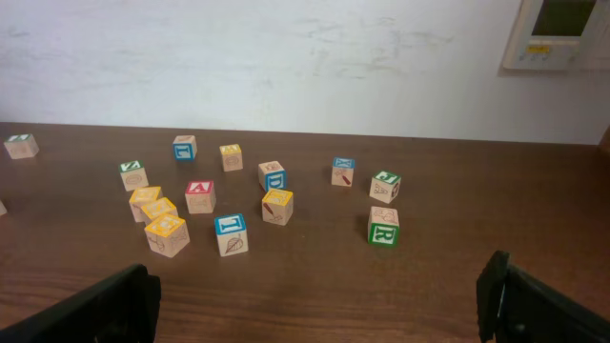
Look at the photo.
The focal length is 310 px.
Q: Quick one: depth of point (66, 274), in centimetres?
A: 30.4 cm
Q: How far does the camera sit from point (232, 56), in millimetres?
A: 557 mm
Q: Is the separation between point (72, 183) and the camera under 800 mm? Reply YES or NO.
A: YES
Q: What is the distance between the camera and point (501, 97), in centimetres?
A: 56.8 cm
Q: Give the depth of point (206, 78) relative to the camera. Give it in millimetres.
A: 579 mm
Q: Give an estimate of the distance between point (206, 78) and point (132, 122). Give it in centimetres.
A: 19.1 cm
